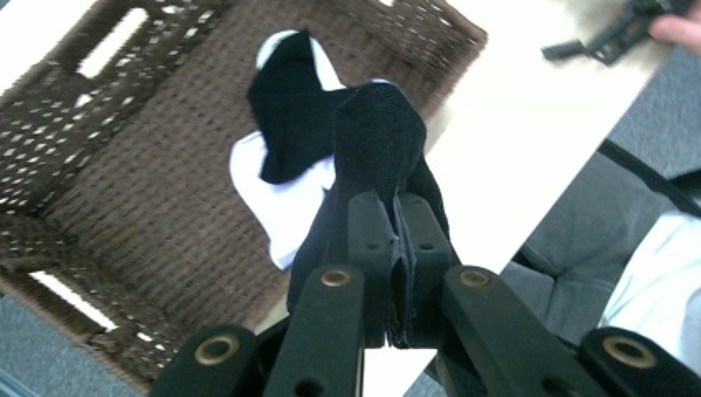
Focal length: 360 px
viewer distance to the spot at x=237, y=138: 15.3 inches.
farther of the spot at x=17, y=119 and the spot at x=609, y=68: The spot at x=609, y=68.
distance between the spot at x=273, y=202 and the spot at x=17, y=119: 8.6 inches.
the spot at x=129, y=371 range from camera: 10.3 inches.
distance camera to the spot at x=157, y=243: 14.9 inches.
